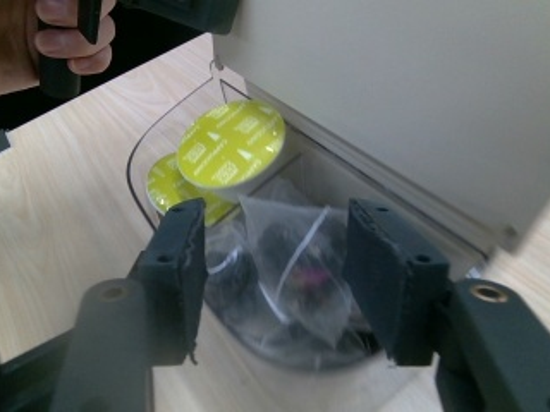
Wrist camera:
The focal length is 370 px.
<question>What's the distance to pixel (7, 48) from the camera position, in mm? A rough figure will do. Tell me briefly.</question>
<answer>Looks like 188 millimeters.</answer>
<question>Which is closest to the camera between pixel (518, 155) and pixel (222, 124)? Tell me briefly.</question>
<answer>Pixel (518, 155) is closer to the camera.</answer>
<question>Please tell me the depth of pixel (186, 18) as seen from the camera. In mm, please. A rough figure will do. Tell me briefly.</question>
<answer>Pixel (186, 18) sits about 148 millimeters away.</answer>
